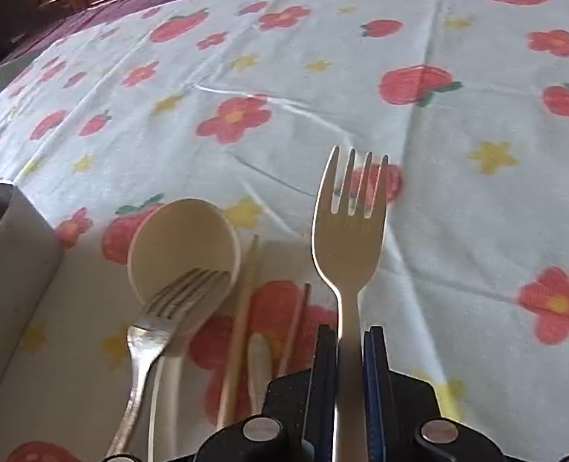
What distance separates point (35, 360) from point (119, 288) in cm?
6.8

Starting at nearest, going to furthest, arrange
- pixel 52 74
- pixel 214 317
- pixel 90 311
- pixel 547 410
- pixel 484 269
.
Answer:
pixel 547 410 → pixel 484 269 → pixel 214 317 → pixel 90 311 → pixel 52 74

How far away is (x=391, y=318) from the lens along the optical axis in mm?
178

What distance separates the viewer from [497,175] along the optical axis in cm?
20.9

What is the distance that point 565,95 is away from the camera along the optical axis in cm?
23.2

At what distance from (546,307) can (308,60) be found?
264 millimetres

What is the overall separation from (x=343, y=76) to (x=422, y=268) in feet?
0.58

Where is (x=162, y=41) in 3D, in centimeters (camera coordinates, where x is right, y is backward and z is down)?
(-14.9, -49.1, -21.9)

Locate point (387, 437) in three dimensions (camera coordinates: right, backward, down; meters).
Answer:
(0.018, -0.078, 0.039)

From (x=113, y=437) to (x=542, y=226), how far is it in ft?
0.71

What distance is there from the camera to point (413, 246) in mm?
198

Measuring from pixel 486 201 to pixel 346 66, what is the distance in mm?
169

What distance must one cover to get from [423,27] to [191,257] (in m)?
0.26

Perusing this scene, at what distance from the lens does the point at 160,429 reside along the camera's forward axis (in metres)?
0.16

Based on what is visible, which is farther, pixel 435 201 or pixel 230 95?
pixel 230 95

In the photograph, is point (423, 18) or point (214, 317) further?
point (423, 18)

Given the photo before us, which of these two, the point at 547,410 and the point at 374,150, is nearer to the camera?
the point at 547,410

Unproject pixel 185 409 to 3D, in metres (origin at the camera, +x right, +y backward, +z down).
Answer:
(-0.044, -0.181, 0.075)

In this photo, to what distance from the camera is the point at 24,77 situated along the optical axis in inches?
25.51

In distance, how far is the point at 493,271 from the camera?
6.93 inches

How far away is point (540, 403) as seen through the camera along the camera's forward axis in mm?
135

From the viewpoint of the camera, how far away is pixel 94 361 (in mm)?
213

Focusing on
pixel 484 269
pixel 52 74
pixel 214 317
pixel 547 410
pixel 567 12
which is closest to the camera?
pixel 547 410
